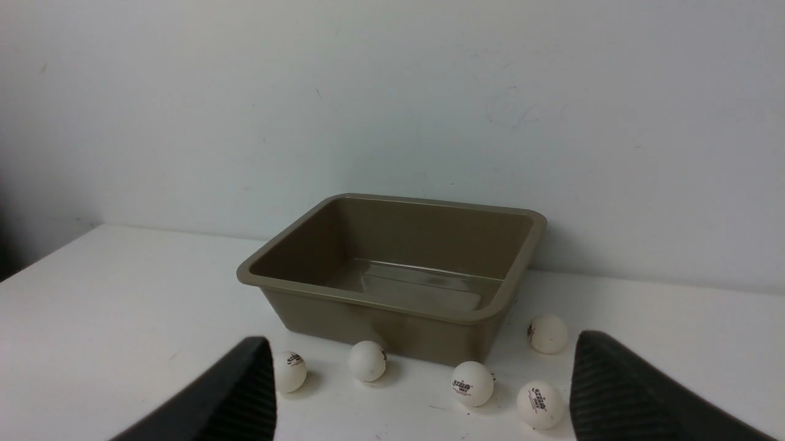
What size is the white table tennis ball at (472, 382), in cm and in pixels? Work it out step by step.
Real size: about 4.0 cm
Opposite edges: (472, 361), (472, 406)
Apparent size = 406 - 361 = 45 px
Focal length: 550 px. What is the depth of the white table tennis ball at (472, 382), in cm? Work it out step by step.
Distance = focal length * real size / apparent size = 550 * 4.0 / 45 = 48.9 cm
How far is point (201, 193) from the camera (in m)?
0.887
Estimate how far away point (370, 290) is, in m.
0.717
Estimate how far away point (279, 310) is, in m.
0.627
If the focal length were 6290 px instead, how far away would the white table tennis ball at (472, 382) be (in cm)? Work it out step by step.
Distance = focal length * real size / apparent size = 6290 * 4.0 / 45 = 559.1 cm
